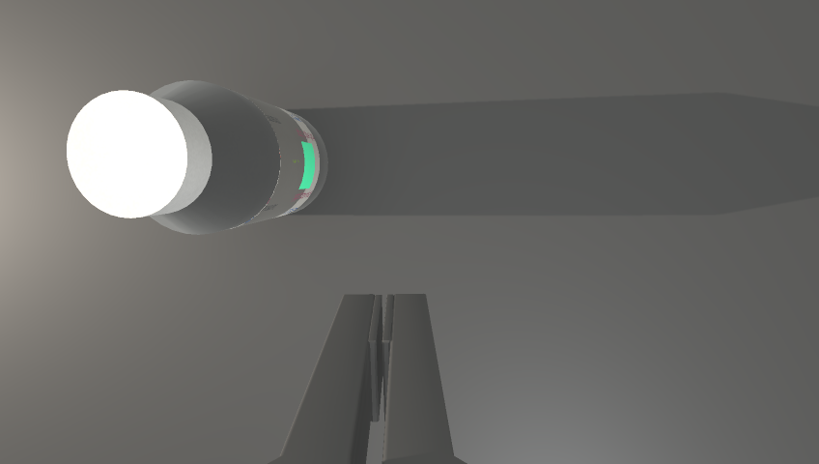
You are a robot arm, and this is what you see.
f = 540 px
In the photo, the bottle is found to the left of the gripper.
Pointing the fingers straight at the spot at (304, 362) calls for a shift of 4.3cm left and 7.9cm down.
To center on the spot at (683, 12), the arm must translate right.
